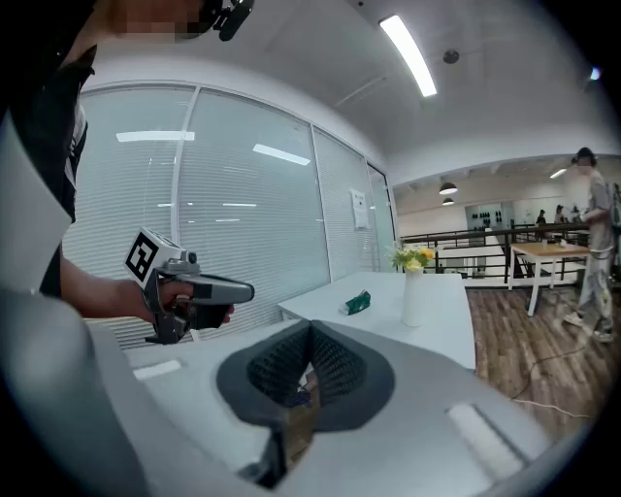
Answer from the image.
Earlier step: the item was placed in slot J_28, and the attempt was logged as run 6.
Operator: Distance from camera to pixel (444,212) minus distance to pixel (241,167): what is it? Tell me briefly.
Robot: 2607 mm behind.
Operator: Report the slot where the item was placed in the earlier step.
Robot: Slot J_28
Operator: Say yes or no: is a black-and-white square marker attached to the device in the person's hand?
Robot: Yes, the handheld device has a black-and-white square marker on it.
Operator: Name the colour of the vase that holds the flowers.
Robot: The vase is white.
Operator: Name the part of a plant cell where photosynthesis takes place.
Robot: Photosynthesis takes place in the chloroplasts.
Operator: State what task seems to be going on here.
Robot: Handling tabletop items with handheld grippers
Operator: For my depth test, please say which of the table at pixel (441,314) and pixel (403,182) is the farther object. Tell me briefly.
Robot: Pixel (403,182) is deeper.
